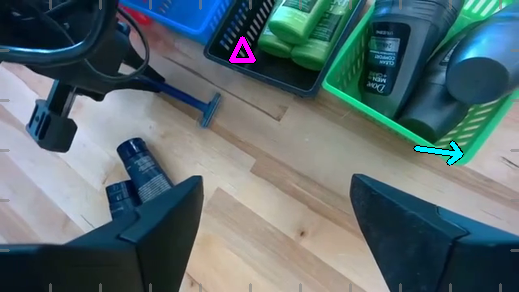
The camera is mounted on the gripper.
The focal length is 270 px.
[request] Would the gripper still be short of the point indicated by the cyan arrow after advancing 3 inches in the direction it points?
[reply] No
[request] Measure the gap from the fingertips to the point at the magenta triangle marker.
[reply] 7.8 inches
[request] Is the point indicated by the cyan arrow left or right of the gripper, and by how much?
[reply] Right 4.8 inches
